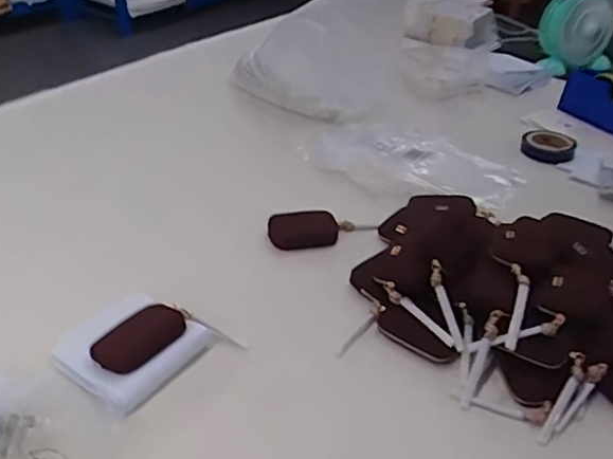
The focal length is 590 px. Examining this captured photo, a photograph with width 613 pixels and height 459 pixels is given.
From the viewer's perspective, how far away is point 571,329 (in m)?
0.758

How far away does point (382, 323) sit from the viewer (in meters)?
0.839

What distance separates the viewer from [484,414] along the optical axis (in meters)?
0.740

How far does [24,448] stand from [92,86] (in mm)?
1066

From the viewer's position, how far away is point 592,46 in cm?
196.4

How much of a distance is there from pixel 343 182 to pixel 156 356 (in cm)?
55.6

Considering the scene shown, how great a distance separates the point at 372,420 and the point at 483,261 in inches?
10.65

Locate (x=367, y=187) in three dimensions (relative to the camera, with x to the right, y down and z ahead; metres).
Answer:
(0.120, -0.082, 1.151)

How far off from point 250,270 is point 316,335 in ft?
0.533

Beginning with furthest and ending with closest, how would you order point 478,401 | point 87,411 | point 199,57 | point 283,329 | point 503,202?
point 199,57 > point 503,202 > point 283,329 > point 478,401 > point 87,411

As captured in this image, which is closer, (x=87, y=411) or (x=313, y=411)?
(x=87, y=411)

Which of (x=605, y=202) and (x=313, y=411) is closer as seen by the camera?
(x=313, y=411)

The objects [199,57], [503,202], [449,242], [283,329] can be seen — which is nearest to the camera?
[283,329]

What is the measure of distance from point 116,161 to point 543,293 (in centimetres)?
107.9

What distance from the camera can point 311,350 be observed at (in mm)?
807

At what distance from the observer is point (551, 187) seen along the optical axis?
1.178m

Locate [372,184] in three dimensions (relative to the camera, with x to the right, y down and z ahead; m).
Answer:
(0.128, -0.087, 1.145)

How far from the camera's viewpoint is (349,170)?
3.864ft

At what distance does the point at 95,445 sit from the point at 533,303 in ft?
1.894

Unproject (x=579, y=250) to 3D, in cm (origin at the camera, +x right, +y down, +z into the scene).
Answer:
(41.1, 3.1, 88.7)

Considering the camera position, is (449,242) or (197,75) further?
(197,75)

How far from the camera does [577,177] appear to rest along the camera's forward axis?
1.252 meters

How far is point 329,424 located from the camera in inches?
29.64
